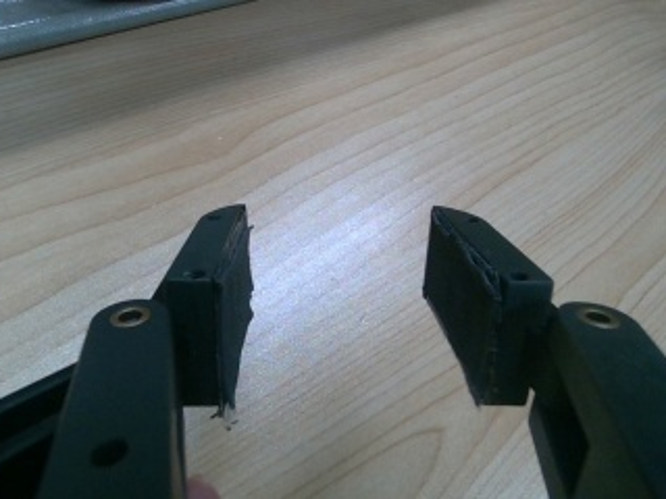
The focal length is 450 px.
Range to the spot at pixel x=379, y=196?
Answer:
0.181 meters
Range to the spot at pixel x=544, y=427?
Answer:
0.074 meters
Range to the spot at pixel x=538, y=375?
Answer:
0.079 meters
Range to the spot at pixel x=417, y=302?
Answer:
0.162 meters
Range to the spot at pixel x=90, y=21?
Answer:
0.177 meters
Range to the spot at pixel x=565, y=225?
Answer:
0.201 meters
